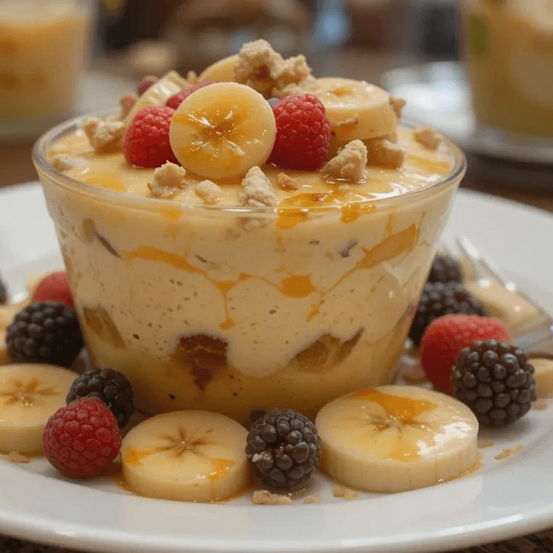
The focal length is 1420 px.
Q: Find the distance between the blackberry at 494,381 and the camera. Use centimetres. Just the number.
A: 34.5
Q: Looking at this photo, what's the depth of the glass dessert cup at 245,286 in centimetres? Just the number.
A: 33.3
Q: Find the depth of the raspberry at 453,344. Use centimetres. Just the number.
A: 36.9
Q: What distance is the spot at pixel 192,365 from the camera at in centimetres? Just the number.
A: 34.7
